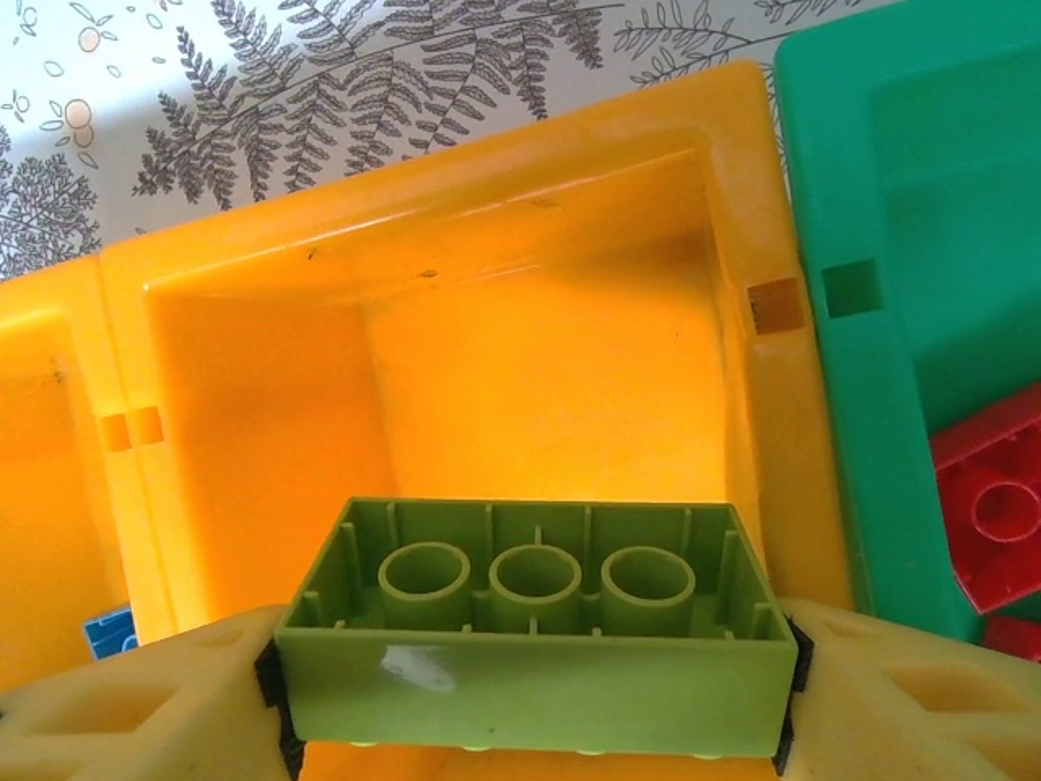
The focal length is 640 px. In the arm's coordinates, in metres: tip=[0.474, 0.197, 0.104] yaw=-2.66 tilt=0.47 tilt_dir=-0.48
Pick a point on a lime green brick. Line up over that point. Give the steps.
Lime green brick: at (529, 625)
Spot straight below the gripper: (533, 632)
Error right in the picture ≈ 0.003 m
Error up in the picture ≈ 0.005 m
Picture right, in the arm's axes = (cos(yaw), sin(yaw)) = (cos(-2.66), sin(-2.66)) = (-0.886, -0.463)
Picture up, in the arm's axes = (-sin(yaw), cos(yaw)) = (0.463, -0.886)
Move = error right × picture right + error up × picture up = 0.003 × (-0.886, -0.463) + 0.005 × (0.463, -0.886) = (0.000, -0.006) m
Target = tip + move = (0.474, 0.197) + (0.000, -0.006) = (0.474, 0.191) m
Distance to move = √(0.000² + (-0.006)²) = 0.006 m
Lined up before the move (within 0.02 m)? 0.006 < 0.02, so yes
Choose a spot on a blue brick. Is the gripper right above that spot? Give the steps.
Blue brick: at (108, 632)
Spot straight below the gripper: (533, 632)
Error right in the picture ≈ -0.157 m
Error up in the picture ≈ -0.043 m
Picture right, in the arm's axes = (cos(yaw), sin(yaw)) = (cos(-2.66), sin(-2.66)) = (-0.886, -0.463)
Picture up, in the arm's axes = (-sin(yaw), cos(yaw)) = (0.463, -0.886)
Move = error right × picture right + error up × picture up = -0.157 × (-0.886, -0.463) + (-0.043) × (0.463, -0.886) = (0.119, 0.111) m
Target = tip + move = (0.474, 0.197) + (0.119, 0.111) = (0.593, 0.308) m
Distance to move = √(0.119² + 0.111²) = 0.163 m
Lined up (within 0.02 m)? 0.163 ≥ 0.02, so no
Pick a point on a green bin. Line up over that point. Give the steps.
Green bin: at (887, 342)
Spot straight below the gripper: (533, 632)
Error right in the picture ≈ 0.048 m
Error up in the picture ≈ 0.042 m
Picture right, in the arm's axes = (cos(yaw), sin(yaw)) = (cos(-2.66), sin(-2.66)) = (-0.886, -0.463)
Picture up, in the arm's axes = (-sin(yaw), cos(yaw)) = (0.463, -0.886)
Move = error right × picture right + error up × picture up = 0.048 × (-0.886, -0.463) + 0.042 × (0.463, -0.886) = (-0.023, -0.059) m
Target = tip + move = (0.474, 0.197) + (-0.023, -0.059) = (0.451, 0.138) m
Distance to move = √((-0.023)² + (-0.059)²) = 0.063 m
Lined up before the move (within 0.02 m)? 0.063 ≥ 0.02, so no
